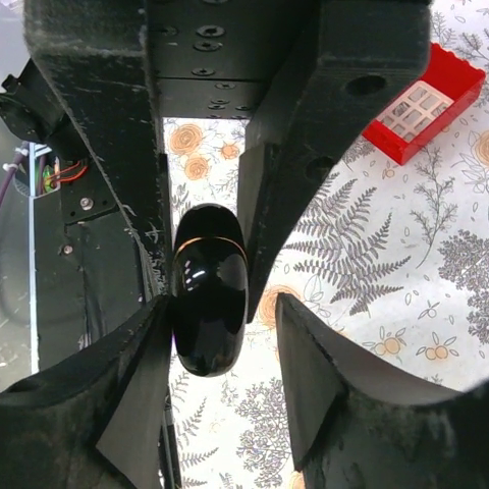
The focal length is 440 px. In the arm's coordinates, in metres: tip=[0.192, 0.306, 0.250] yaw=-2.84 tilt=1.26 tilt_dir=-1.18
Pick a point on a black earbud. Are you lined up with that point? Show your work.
Black earbud: pixel (208, 267)
Going straight down, the gripper lands at: (223, 303)
Offset right in the picture ≈ 0.004 m
Offset up in the picture ≈ 0.003 m
Picture right, in the arm's axes = (cos(yaw), sin(yaw)) = (cos(-2.84), sin(-2.84)) = (-0.955, -0.297)
Picture up, in the arm's axes = (-sin(yaw), cos(yaw)) = (0.297, -0.955)
Move = offset right * picture right + offset up * picture up = 0.004 * (-0.955, -0.297) + 0.003 * (0.297, -0.955) = (-0.003, -0.004) m
Goal = tip + move = (0.192, 0.306) + (-0.003, -0.004) = (0.189, 0.302) m
Length of the move = sqrt((-0.003)^2 + (-0.004)^2) = 0.005 m
Lined up (within 0.02 m)? 0.005 < 0.02, so yes
